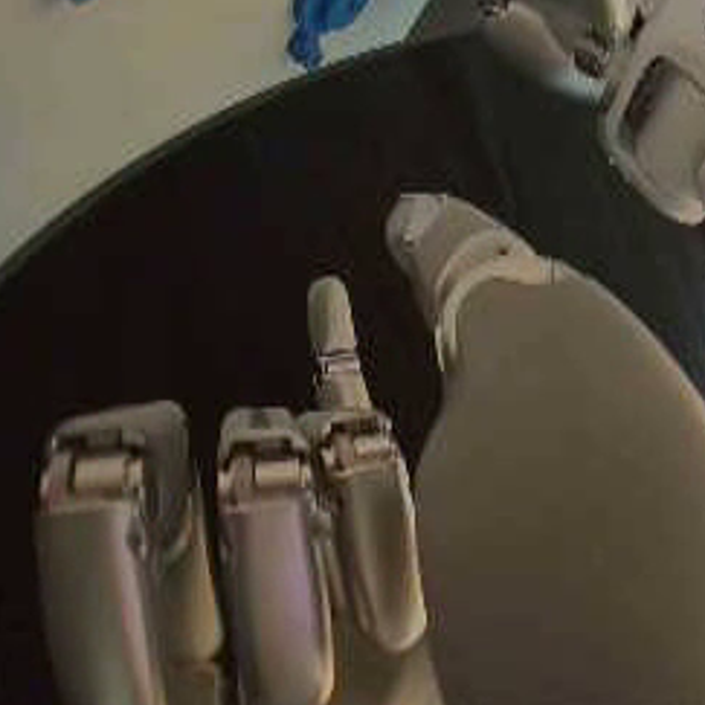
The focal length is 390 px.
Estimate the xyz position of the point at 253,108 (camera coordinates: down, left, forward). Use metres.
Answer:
(-0.145, 0.079, 0.272)

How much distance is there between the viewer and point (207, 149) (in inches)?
9.98

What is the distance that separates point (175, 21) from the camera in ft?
0.521

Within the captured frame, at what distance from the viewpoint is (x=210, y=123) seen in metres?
0.252

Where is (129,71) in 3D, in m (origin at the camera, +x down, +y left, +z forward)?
(-0.109, 0.115, 0.161)

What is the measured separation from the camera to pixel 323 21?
22.0cm

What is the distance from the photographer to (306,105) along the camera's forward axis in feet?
0.975

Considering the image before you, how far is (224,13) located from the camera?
17.8 centimetres

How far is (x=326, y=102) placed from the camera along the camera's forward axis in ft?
1.012

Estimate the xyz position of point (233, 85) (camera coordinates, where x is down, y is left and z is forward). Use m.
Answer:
(-0.142, 0.085, 0.239)

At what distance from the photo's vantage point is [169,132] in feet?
0.743

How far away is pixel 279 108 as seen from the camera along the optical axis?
0.933 feet
